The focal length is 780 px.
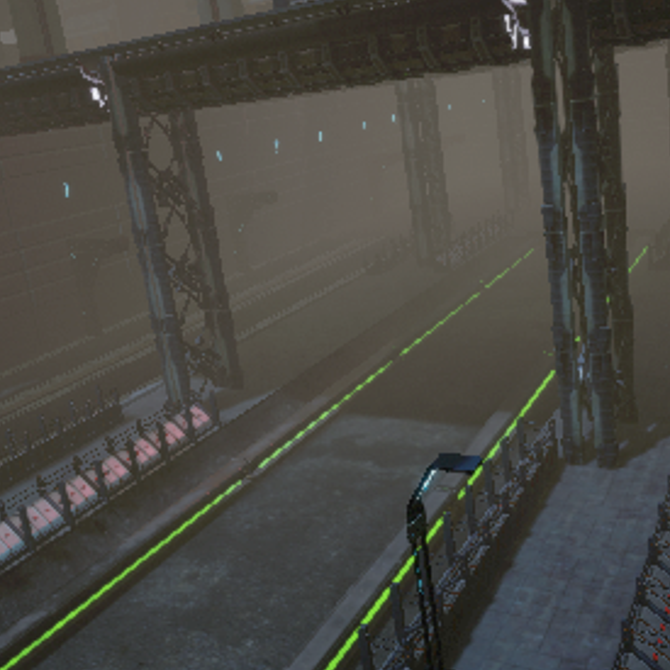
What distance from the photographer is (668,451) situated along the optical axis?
1983cm

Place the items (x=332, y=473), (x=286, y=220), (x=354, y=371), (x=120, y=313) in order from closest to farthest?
(x=332, y=473) → (x=354, y=371) → (x=120, y=313) → (x=286, y=220)

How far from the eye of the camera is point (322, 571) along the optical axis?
1928 centimetres

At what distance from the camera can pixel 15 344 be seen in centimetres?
3623

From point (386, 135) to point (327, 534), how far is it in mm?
49905

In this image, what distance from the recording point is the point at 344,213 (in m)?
59.9

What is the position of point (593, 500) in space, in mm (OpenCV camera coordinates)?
(6028, 3771, 18259)

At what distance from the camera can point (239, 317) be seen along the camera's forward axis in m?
38.5

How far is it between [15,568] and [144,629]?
3.79 metres

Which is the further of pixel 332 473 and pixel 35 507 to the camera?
pixel 332 473

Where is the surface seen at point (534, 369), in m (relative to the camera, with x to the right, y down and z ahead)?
(7.09, 1.10, 27.44)

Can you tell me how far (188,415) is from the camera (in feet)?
80.3

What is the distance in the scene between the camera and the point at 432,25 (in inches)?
702

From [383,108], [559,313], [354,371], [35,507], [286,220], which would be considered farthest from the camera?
[383,108]

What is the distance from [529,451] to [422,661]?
6878mm

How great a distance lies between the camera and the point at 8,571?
63.7ft

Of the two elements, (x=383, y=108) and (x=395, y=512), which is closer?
(x=395, y=512)

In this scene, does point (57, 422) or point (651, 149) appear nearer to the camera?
point (57, 422)

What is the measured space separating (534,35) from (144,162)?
12784mm

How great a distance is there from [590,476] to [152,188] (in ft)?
53.2

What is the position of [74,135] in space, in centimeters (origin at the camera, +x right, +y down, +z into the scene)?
(-1269, -990, 3794)

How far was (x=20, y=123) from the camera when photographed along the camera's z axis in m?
26.2

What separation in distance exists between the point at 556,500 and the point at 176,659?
911cm
